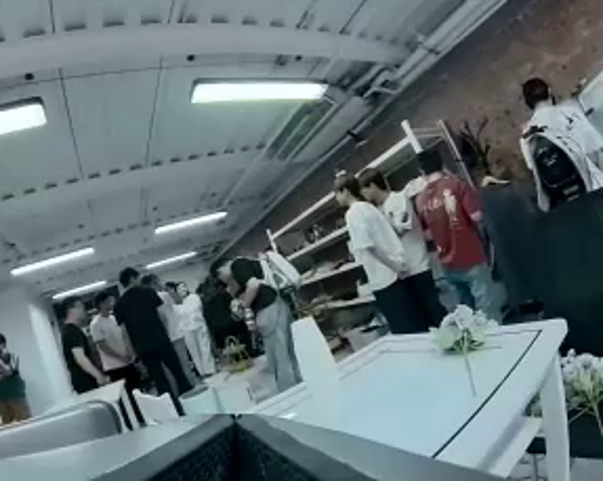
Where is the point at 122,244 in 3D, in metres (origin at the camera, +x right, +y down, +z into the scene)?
(-2.546, 0.040, 4.120)

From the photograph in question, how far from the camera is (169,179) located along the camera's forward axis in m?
3.630

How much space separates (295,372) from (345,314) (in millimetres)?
2125

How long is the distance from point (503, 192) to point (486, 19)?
5.074 feet

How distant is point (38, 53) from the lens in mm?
1304

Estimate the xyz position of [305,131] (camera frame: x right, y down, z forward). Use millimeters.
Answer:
(70, -1265, 3655)

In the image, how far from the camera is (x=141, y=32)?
1.644 m

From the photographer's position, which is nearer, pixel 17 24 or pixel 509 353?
pixel 509 353

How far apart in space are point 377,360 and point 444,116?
291.8cm

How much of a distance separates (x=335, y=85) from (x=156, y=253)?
3.287m

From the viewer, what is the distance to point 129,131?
2621mm

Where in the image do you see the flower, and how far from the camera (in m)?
(465,332), 0.700 m

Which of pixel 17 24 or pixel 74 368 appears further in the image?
pixel 74 368

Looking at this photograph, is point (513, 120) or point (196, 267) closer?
point (513, 120)

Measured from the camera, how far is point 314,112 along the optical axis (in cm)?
333.2

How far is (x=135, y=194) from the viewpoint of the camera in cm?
378.7

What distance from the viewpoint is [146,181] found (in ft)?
11.228

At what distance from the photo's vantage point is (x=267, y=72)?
8.899 ft
